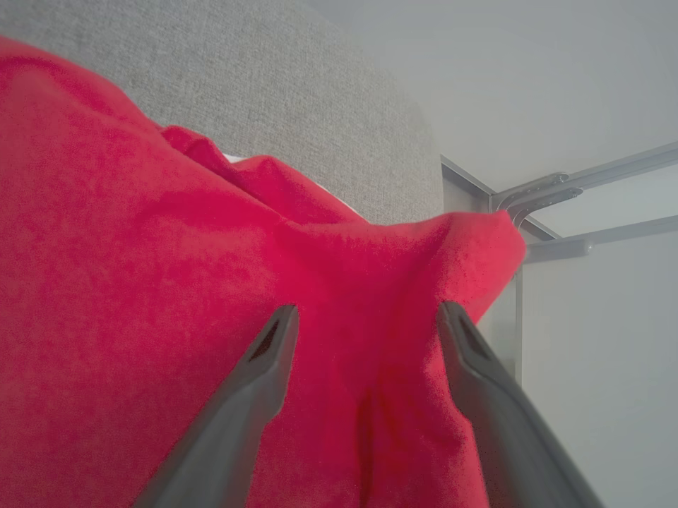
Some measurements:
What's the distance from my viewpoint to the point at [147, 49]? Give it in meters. 0.147 metres
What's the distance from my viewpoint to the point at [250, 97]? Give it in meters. 0.169 metres
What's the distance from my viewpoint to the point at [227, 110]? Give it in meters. 0.161 metres
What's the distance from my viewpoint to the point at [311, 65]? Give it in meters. 0.197 metres
